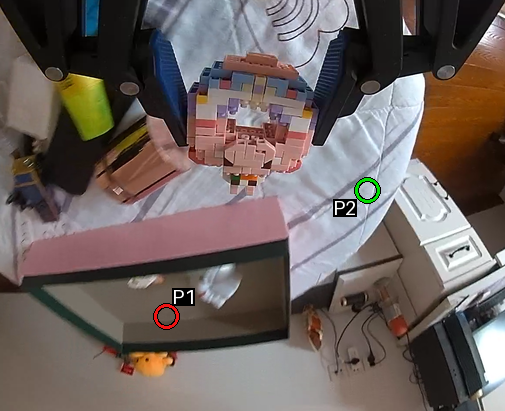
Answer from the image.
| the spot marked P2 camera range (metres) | 0.23 |
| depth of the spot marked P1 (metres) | 0.37 |
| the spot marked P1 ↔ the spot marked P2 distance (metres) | 0.33 |
